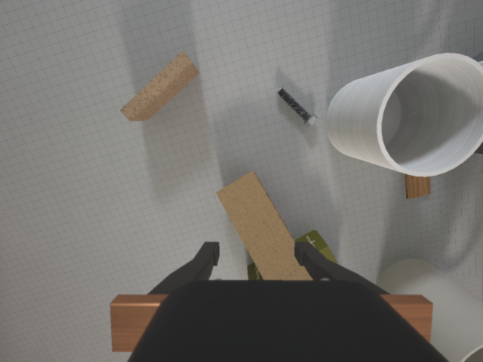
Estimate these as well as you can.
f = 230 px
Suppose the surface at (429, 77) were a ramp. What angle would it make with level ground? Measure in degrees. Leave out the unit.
90
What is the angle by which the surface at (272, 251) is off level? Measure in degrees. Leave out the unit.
22
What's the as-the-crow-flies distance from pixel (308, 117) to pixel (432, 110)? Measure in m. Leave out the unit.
0.101
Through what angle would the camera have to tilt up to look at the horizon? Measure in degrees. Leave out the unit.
75
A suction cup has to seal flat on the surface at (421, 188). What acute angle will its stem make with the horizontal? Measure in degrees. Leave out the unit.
90
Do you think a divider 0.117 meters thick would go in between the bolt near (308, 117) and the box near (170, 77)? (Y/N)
N.
